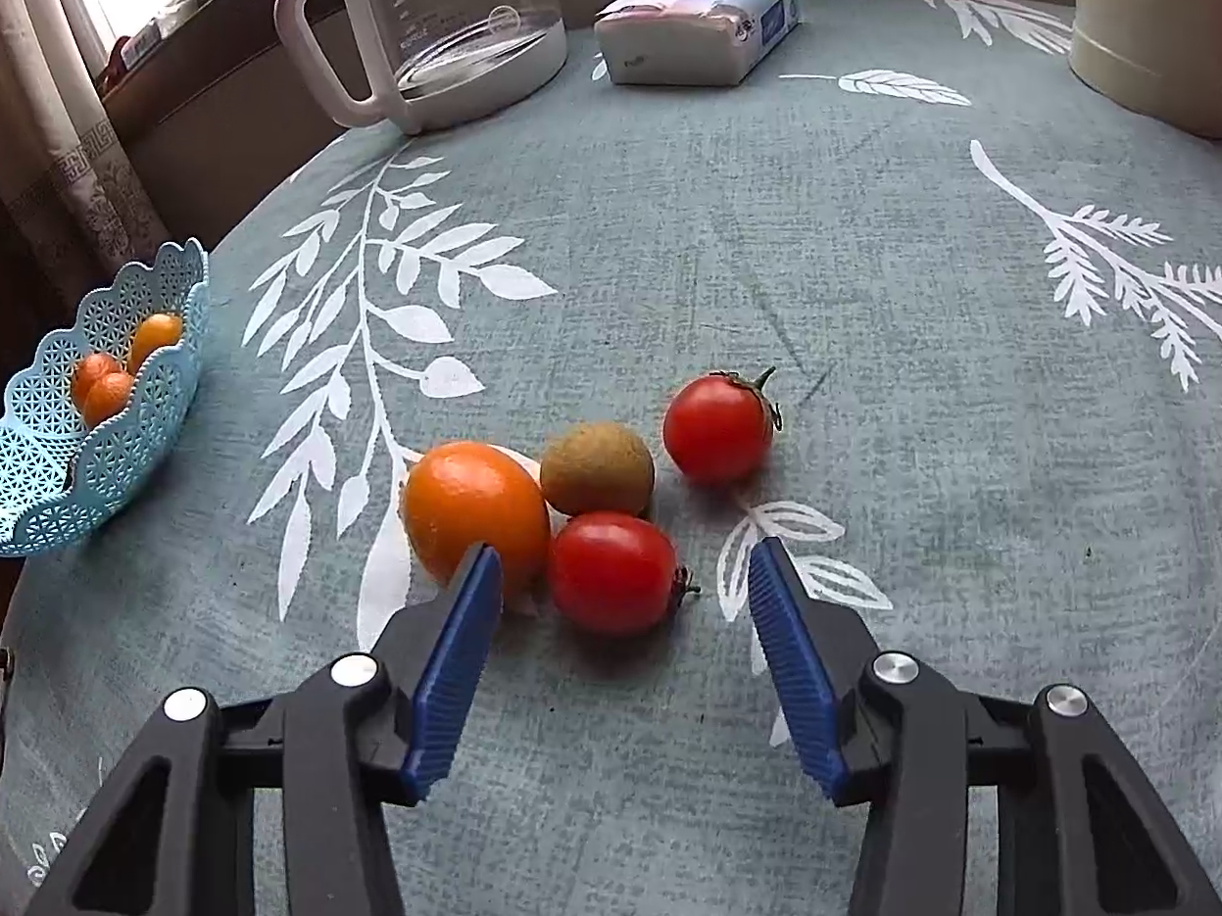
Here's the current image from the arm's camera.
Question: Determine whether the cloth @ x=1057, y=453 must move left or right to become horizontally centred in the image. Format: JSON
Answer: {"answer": "left"}

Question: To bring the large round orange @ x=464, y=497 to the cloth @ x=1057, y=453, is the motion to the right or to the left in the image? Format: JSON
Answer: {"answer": "right"}

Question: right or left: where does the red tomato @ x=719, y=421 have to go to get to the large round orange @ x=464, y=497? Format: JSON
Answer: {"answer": "left"}

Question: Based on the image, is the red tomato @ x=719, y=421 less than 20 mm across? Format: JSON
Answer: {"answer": false}

